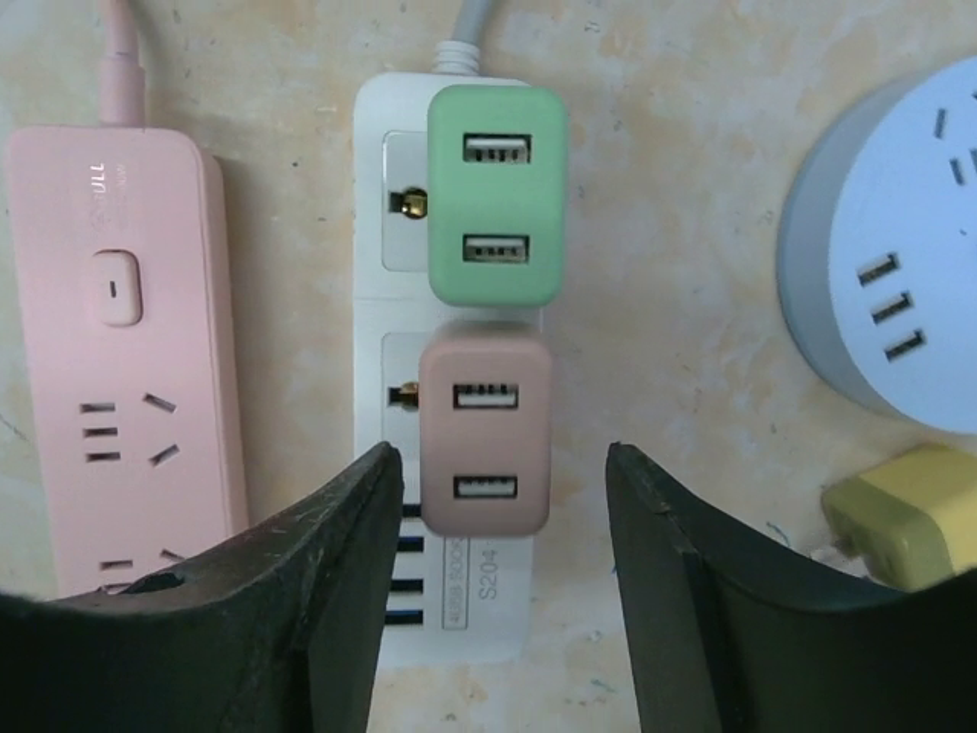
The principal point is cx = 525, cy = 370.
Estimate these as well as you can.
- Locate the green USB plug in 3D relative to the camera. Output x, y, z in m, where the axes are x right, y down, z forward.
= (-0.005, -0.044, 0.117)
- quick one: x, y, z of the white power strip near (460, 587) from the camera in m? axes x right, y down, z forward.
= (-0.018, 0.060, 0.184)
